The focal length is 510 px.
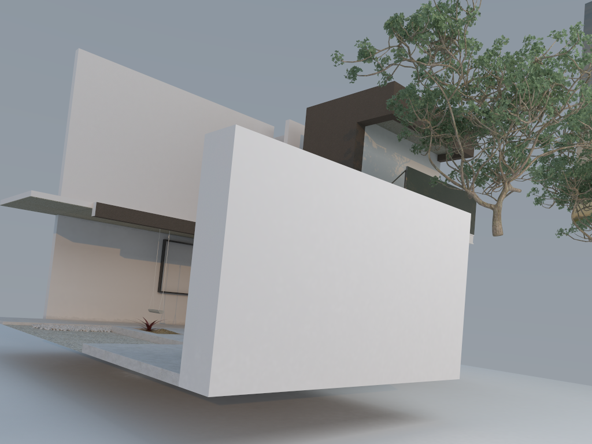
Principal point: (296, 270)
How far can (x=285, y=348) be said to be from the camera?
4.90 metres

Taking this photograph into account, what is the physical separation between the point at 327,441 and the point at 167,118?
9.43 metres

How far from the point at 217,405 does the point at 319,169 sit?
144 inches

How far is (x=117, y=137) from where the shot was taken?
37.9 ft

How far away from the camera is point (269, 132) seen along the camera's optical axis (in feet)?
48.0

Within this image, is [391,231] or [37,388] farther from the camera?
[37,388]

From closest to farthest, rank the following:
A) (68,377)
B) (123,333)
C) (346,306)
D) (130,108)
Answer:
(346,306) → (68,377) → (123,333) → (130,108)

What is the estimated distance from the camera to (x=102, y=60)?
11282mm

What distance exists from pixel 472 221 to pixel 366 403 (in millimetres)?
6982

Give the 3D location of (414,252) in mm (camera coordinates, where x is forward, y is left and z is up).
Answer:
(6369, -1482, 223)

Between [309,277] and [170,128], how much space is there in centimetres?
875

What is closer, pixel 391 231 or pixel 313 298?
pixel 313 298

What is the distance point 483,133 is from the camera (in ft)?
33.8

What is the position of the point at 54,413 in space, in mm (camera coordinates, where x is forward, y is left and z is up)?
(5813, 2749, -1627)

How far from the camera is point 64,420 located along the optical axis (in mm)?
5539

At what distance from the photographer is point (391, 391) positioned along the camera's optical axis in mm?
9671

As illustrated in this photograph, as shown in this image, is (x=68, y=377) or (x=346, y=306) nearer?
(x=346, y=306)

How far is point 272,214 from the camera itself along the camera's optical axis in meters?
4.76

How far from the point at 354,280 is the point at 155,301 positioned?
782 cm

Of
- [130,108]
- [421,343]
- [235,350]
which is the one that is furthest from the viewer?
[130,108]

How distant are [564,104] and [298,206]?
575 centimetres

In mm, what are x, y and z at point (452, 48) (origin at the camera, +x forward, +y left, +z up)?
(8254, -2538, 3590)

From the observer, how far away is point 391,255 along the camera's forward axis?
6031 mm
